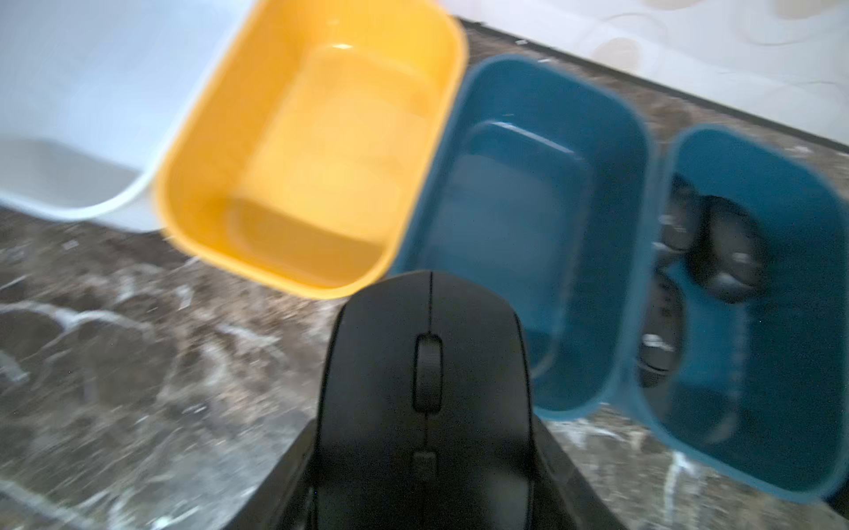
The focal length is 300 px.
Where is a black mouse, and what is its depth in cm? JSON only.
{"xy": [426, 444], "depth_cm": 6.9}
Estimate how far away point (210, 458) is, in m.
0.219
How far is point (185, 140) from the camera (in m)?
0.200
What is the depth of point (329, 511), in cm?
6.6
